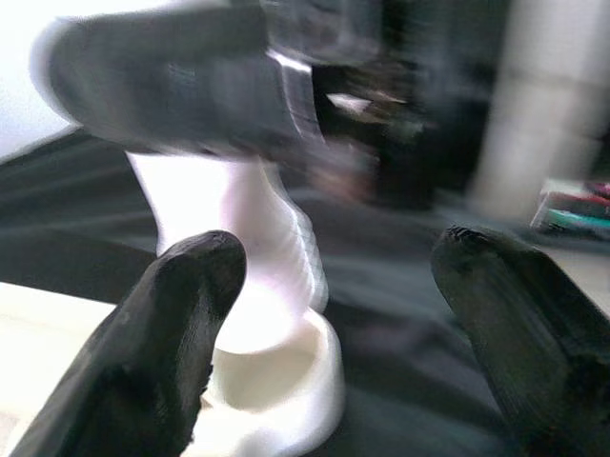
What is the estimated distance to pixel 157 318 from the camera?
0.206ft

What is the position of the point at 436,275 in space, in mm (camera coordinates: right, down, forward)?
(33, 12, 100)

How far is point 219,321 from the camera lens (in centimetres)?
8.5

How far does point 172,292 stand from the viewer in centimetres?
6.8

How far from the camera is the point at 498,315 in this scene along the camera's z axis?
0.07m

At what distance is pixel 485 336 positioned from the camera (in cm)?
7.6

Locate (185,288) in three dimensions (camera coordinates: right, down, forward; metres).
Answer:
(-0.022, 0.011, 0.070)

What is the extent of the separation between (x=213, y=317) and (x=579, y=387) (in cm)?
6.4

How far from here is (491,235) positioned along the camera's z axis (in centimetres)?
8.2

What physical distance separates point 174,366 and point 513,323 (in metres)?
0.06

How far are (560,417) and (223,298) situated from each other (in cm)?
6.6

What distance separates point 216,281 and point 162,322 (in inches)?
0.83

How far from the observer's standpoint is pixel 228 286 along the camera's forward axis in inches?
3.56

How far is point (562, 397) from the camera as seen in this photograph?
5.8cm

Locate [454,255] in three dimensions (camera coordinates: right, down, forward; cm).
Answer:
(3.4, 0.6, 8.9)

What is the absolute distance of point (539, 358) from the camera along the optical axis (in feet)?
0.20

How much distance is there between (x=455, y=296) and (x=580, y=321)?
3.1 cm
